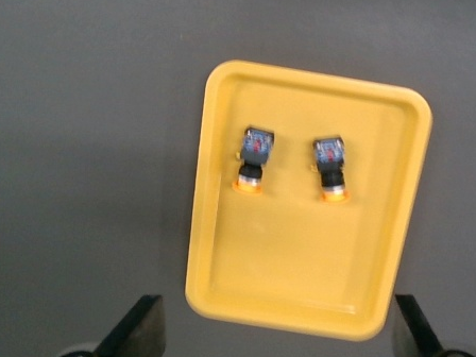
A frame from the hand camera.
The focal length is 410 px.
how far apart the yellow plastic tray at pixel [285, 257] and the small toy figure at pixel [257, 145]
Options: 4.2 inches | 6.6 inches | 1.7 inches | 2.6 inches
6.6 inches
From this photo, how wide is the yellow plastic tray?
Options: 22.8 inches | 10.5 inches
10.5 inches
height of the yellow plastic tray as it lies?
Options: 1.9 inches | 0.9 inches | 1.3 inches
1.3 inches
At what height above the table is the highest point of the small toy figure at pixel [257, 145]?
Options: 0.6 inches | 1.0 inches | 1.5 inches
1.5 inches
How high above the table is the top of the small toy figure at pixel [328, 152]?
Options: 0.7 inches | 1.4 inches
1.4 inches
